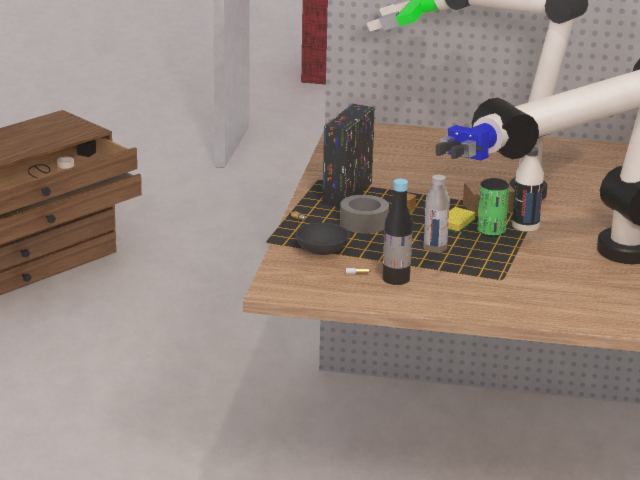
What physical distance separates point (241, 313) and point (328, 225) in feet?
4.644

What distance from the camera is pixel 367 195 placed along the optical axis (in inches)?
147.55

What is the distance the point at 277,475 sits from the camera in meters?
4.172

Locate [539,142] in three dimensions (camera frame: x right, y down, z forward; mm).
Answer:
(526, -234, 3805)

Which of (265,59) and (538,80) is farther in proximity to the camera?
(265,59)

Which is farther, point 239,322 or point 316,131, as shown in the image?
point 316,131

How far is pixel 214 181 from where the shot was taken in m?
5.929

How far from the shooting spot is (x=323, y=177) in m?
3.786

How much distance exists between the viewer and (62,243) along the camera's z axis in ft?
16.945

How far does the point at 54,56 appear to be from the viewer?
718.5 centimetres

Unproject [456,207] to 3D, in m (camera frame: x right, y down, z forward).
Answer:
(0.323, -0.077, 3.752)

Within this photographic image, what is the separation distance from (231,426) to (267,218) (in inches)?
54.64

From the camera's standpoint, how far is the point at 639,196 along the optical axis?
11.428ft

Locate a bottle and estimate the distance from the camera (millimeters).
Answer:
[528,193], 3659 millimeters

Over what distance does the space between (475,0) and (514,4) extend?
125mm

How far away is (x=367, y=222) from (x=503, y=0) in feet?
2.043

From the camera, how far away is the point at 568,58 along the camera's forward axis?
414.7 cm
